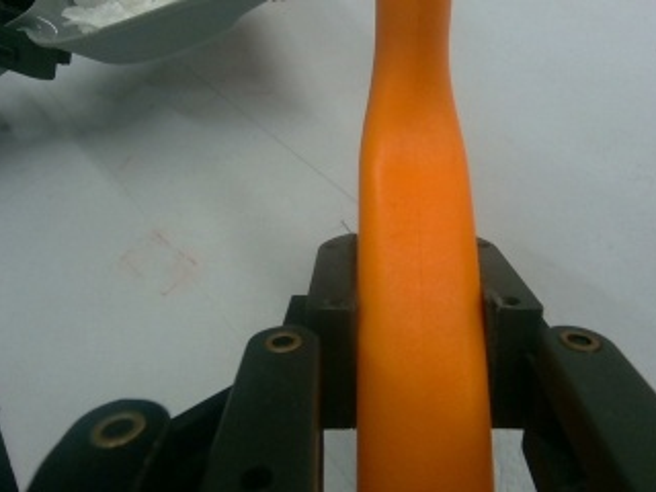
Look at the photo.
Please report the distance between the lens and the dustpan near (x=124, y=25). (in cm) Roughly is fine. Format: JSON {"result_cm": 24}
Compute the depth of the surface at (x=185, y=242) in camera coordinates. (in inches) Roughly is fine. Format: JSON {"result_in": 10}
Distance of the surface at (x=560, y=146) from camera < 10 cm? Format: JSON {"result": false}
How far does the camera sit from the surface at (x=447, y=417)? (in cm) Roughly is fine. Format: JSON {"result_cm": 7}
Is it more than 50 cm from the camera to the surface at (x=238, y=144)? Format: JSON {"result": false}
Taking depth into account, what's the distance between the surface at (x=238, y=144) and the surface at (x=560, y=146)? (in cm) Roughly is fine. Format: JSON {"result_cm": 19}
